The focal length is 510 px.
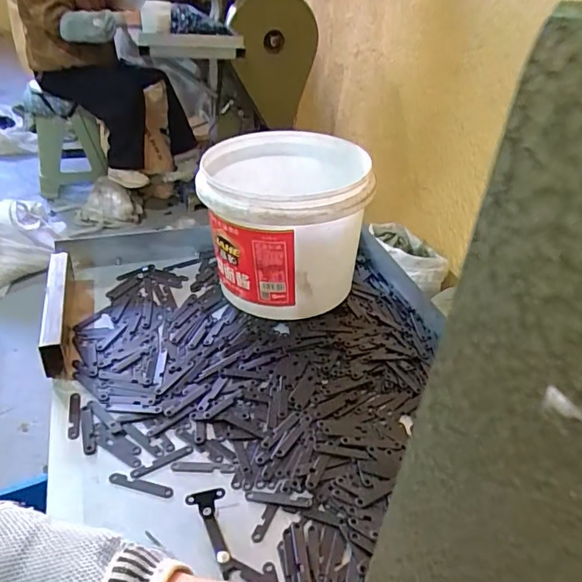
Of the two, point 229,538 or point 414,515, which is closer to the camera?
point 414,515

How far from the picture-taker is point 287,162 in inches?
25.54

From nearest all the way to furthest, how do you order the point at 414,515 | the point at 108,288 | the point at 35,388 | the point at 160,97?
the point at 414,515 < the point at 108,288 < the point at 35,388 < the point at 160,97

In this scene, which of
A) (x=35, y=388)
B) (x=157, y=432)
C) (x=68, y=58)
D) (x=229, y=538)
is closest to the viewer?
(x=229, y=538)

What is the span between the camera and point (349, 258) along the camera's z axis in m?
0.552

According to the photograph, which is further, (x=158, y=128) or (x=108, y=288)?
(x=158, y=128)

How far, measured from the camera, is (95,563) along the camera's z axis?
246mm

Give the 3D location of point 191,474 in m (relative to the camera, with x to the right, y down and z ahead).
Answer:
(-0.080, 0.147, 0.412)

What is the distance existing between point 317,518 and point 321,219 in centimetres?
26.4

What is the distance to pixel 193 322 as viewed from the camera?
0.567 metres

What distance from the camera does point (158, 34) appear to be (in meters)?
1.815

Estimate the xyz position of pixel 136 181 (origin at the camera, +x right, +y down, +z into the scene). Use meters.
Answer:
(-0.693, -0.490, 2.298)

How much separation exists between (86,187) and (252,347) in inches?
85.68

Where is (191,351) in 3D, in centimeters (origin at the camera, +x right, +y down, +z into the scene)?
(-10.1, 6.2, 52.5)

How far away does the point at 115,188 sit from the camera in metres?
2.359

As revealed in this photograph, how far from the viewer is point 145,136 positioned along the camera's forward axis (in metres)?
2.305

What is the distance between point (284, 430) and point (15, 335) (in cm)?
152.0

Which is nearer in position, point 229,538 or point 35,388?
point 229,538

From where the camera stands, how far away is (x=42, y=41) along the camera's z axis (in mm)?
2189

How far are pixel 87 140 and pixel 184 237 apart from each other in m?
2.201

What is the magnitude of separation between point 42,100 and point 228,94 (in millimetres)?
860

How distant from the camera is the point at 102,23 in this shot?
2.440 m

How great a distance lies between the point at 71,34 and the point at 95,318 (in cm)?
203.6
